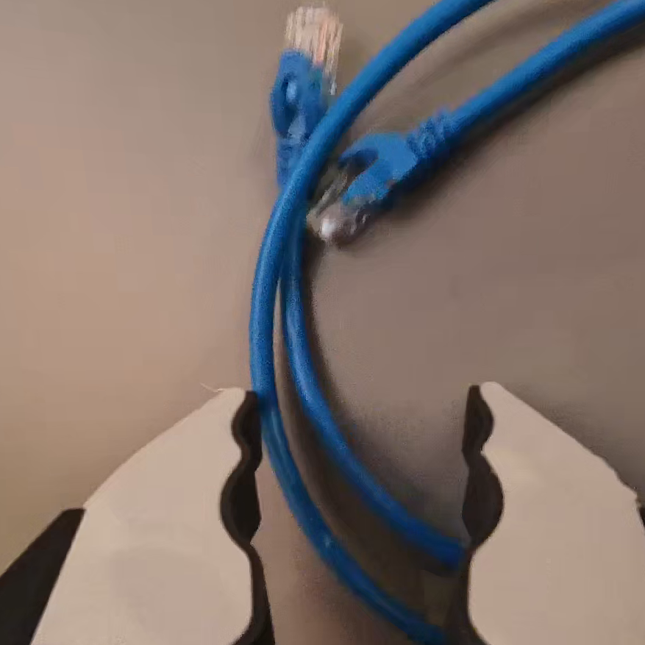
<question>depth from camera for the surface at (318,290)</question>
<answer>It's roughly 15.8 cm from the lens.</answer>
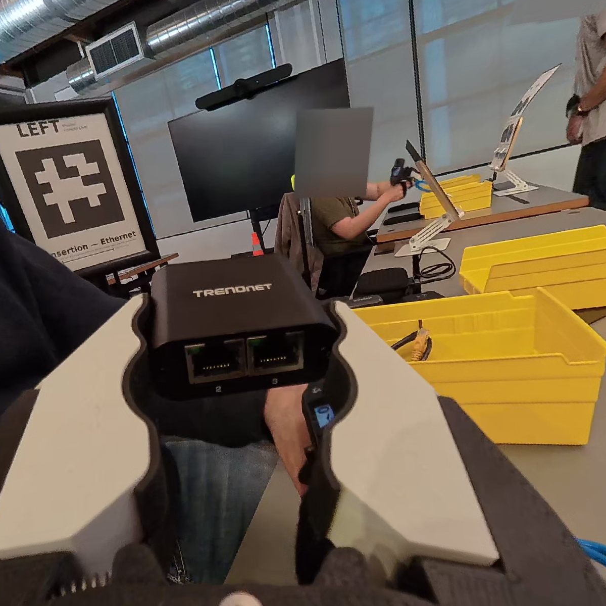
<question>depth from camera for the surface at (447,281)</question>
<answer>It's roughly 111.5 cm from the lens.</answer>
